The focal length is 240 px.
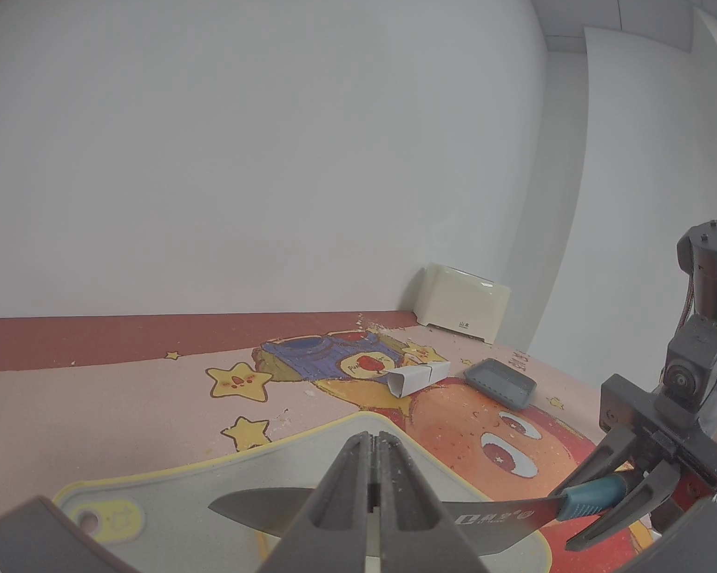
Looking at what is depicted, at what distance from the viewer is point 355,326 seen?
0.446m

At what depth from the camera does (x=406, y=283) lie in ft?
2.113

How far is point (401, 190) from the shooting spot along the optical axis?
52.3 cm

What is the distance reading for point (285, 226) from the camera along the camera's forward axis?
0.371 m

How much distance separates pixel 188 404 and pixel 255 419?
5.6 centimetres

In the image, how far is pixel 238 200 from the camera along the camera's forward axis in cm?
31.0

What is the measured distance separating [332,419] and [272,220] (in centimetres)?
28.9

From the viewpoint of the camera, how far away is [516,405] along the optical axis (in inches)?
10.39

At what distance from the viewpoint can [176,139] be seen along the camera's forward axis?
0.757ft

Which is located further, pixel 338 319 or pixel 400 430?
pixel 338 319

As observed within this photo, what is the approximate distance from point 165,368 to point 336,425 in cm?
16.8

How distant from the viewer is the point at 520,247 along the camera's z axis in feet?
4.028

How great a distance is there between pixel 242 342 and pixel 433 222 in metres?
0.560

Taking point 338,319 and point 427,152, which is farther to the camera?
point 427,152

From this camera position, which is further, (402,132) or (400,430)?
(402,132)

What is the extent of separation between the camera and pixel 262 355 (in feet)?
0.854

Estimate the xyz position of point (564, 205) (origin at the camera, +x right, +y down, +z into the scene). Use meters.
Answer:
(1.089, -0.464, 1.029)

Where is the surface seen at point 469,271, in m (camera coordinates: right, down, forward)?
(0.435, -0.064, 0.904)

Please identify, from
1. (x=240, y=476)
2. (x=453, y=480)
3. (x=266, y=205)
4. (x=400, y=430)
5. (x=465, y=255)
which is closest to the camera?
(x=240, y=476)

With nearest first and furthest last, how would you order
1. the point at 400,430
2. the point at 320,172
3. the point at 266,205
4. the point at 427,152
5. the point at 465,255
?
the point at 400,430 → the point at 266,205 → the point at 320,172 → the point at 427,152 → the point at 465,255

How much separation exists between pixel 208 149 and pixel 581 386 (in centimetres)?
87.2

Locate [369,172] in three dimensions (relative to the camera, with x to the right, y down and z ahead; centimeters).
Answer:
(1.9, -22.0, 44.9)

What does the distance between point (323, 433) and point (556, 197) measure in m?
1.556
